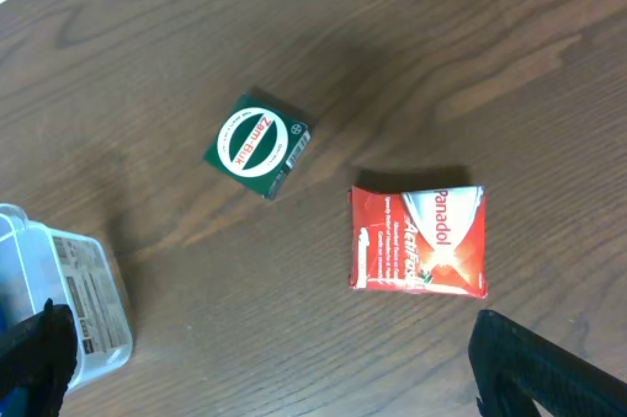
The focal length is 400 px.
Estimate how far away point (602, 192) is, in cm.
26.6
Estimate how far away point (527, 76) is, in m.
0.294
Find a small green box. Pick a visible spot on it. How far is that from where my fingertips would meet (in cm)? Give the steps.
Where the fingertips would meet: pixel (271, 340), depth ≈ 9.5 cm
Small green box: pixel (255, 150), depth ≈ 30.4 cm
Forward = object depth − fingertip depth = 30.4 − 9.5 = 20.9 cm
Right of the fingertips ≈ -1.2 cm
Down from the fingertips ≈ -6.7 cm
Total distance = √(forward² + right² + down²) = √(20.9² + (-1.2)² + (-6.7)²) = 22.0 cm
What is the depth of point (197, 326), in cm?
31.2
